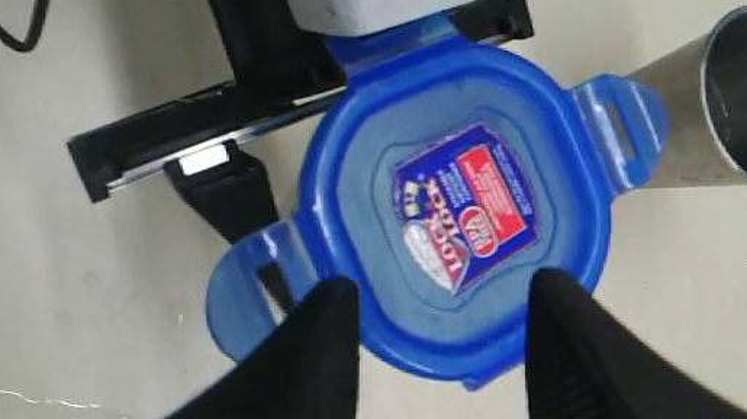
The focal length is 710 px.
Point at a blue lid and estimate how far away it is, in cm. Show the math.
Position in the image: (459, 176)
Endpoints: (406, 368), (510, 53)
Span in pixels = √((510 - 406)² + (368 - 53)²) = 332 px
True span ≈ 10.2 cm
Distance from the camera = focal length · true span / span in pixels = 710 · 10.2 / 332 = 21.8 cm
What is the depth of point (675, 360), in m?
0.458
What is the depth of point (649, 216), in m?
0.466
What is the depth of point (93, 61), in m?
0.333
